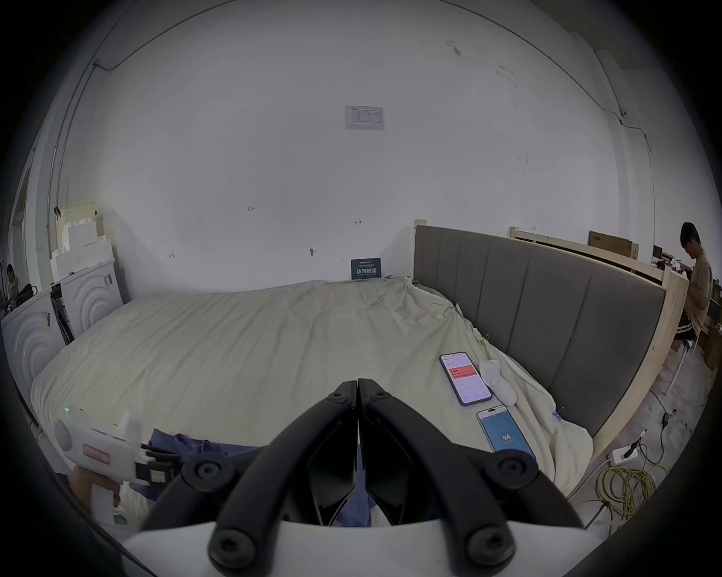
Tell me the distance from the camera to the point at (x=396, y=195). No need to be exact.
Depth: 45 in.
Quick one: the point at (x=428, y=333) nearer the lens than the point at (x=330, y=309)? Yes or no?
Yes
Please report the distance between the lens and the point at (x=514, y=179). No need to be exact.
Looks like 47 in.
What is the depth value of the point at (x=393, y=248)? No need to be exact.
49 in from the camera.
Of the point at (x=242, y=137) and the point at (x=401, y=344), which is a longer way from the camera?
The point at (x=242, y=137) sits farther back.
